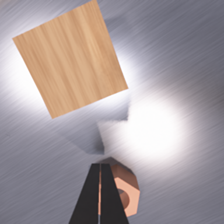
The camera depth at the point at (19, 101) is 123 mm.
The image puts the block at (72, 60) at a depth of 79 mm.
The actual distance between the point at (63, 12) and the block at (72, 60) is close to 50 mm.
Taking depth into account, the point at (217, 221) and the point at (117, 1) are 182 mm apart.
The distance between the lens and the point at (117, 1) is 109 mm.
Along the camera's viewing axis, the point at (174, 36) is 115 mm out.
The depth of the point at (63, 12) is 109 mm.
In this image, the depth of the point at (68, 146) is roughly 133 mm.
